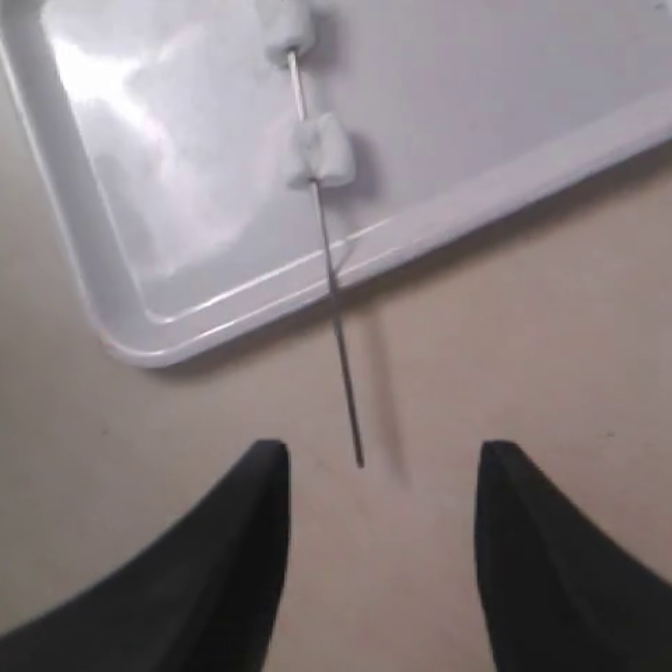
My fingers vs the metal skewer: how far apart, left to right?
A. right by 35 millimeters
B. left by 35 millimeters

B

Left or right: which way must the jaws travel to line up with the tray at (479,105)?
A. right
B. left

A

Teleop question: on the wrist feed, do I drive up or down to aim at the tray?
A. down
B. up

B

tcp to the metal skewer along the approach axis, how far
A. 187 millimeters
B. 43 millimeters
C. 89 millimeters
D. 20 millimeters

A

